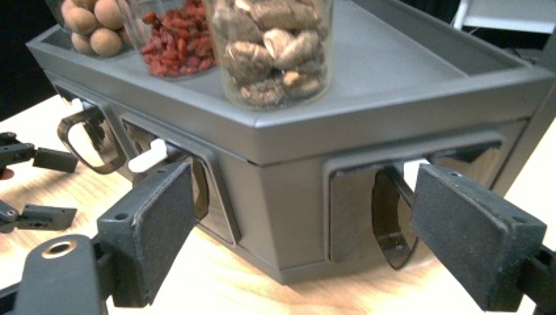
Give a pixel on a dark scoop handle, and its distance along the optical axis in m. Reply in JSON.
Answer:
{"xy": [392, 223], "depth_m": 0.147}

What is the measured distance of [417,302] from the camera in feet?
0.637

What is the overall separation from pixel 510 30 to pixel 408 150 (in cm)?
203.2

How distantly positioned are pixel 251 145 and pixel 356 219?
0.072 m

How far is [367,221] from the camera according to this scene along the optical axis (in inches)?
6.06

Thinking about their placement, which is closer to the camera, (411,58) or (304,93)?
(304,93)

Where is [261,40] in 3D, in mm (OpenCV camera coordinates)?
(-7, -54, 132)

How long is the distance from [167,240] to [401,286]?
0.186 metres

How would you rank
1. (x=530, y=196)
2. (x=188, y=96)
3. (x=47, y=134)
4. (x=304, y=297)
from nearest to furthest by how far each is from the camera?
1. (x=188, y=96)
2. (x=304, y=297)
3. (x=530, y=196)
4. (x=47, y=134)

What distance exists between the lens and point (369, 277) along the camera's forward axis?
210 mm

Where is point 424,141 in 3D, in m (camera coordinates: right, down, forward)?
(0.065, -0.007, 0.126)

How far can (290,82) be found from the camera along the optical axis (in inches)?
5.62

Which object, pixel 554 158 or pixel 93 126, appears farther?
pixel 554 158

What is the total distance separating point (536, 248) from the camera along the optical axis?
0.062 metres

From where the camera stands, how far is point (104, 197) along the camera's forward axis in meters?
0.305

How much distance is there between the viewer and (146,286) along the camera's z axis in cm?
6.7

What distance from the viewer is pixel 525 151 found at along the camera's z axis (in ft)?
0.460

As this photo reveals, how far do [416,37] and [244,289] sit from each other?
223 mm
